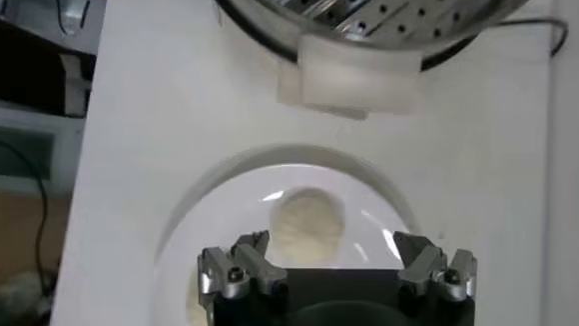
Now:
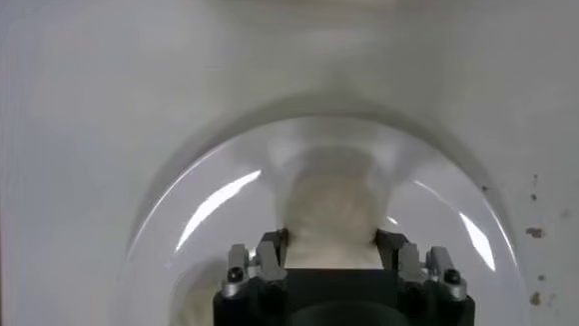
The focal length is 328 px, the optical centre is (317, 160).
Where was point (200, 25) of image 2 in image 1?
[231, 91]
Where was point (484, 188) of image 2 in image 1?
[408, 224]
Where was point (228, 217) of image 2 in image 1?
[234, 225]
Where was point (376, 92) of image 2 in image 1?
[344, 152]
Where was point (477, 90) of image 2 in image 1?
[409, 158]
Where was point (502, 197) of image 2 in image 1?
[419, 231]
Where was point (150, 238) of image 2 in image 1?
[179, 234]
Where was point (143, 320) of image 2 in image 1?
[163, 293]
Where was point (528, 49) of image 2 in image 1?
[443, 136]
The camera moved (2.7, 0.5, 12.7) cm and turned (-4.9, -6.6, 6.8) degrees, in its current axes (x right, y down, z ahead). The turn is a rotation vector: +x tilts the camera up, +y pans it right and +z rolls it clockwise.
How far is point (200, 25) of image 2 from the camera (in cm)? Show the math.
Match in image 1: (231, 91)
Lens distortion: small
Corrected for the turn = (231, 91) rotated by (4.9, 6.6, -6.8) degrees = (260, 72)
Disparity in x = 260 − 200 = 60 px
Pixels from centre = 260 − 317 = -57 px
Depth = (focal length × move right − pixels from centre × move ahead) ÷ disparity = (328 × 2.7 − (-57) × 12.7) ÷ 60 = (885.6 − (-723.9)) ÷ 60 = 1609.5 ÷ 60 = 26.8 cm
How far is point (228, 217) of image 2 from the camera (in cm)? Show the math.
Match in image 1: (234, 225)
Lens distortion: small
Corrected for the turn = (234, 225) rotated by (4.9, 6.6, -6.8) degrees = (280, 202)
Disparity in x = 280 − 228 = 52 px
Pixels from centre = 280 − 317 = -37 px
Depth = (focal length × move right − pixels from centre × move ahead) ÷ disparity = (328 × 2.7 − (-37) × 12.7) ÷ 52 = (885.6 − (-469.9)) ÷ 52 = 1355.5 ÷ 52 = 26.1 cm
